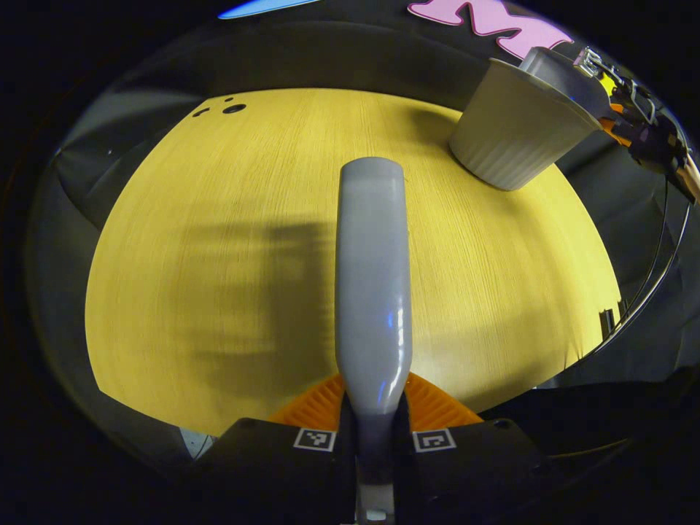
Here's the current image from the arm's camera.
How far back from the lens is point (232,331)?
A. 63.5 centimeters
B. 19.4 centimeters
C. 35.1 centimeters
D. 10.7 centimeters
B.
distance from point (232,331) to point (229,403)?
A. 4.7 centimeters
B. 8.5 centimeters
B.
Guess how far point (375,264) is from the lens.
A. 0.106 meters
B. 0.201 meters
A.
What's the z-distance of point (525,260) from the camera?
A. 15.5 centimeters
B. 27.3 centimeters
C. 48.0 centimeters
B.
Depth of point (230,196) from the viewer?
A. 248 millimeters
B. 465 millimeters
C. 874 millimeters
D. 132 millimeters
A.
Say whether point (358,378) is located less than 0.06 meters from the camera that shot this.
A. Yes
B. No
B.
